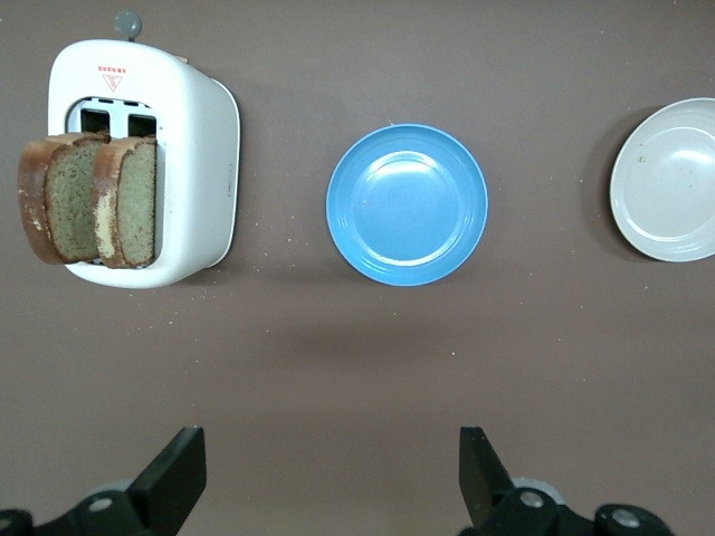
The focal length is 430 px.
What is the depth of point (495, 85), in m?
0.52
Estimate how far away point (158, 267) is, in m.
0.40
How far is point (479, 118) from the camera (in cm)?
53.2
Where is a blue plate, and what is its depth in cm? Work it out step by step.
Pixel: (408, 201)
Opposite edges: (326, 204), (487, 204)
Size in pixels = 487 - 326 = 161 px
True size ≈ 19.7 cm
Distance from the camera = focal length · true size / size in pixels = 430 · 19.7 / 161 = 52.6 cm
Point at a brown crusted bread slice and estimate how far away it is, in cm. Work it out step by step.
Pixel: (56, 162)
Opposite edges: (53, 263), (65, 134)
Size in pixels = √((65 - 53)² + (263 - 134)²) = 130 px
True size ≈ 10.4 cm
Distance from the camera = focal length · true size / size in pixels = 430 · 10.4 / 130 = 34.4 cm
